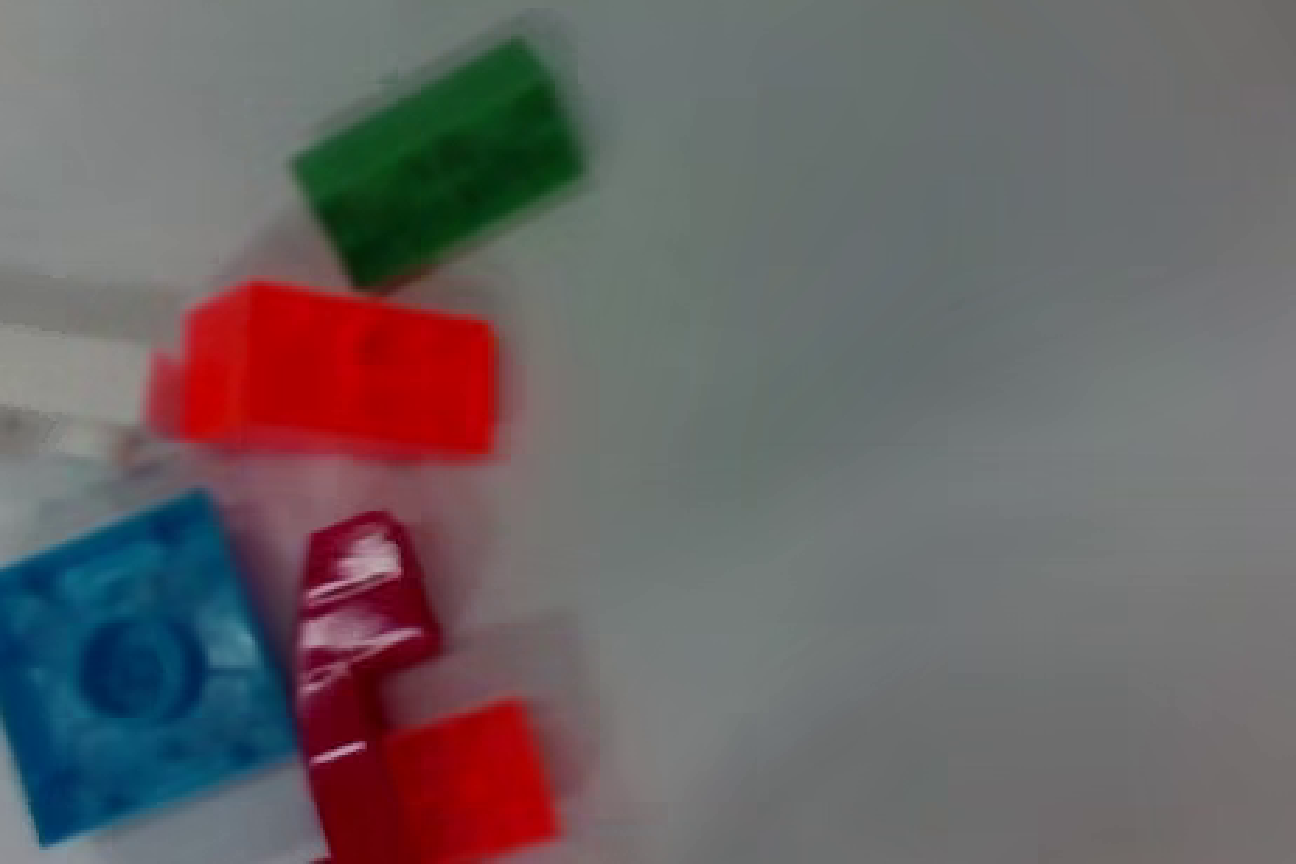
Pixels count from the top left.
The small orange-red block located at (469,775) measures 16mm across.
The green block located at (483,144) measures 19mm across.
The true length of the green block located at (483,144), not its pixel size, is 31mm.
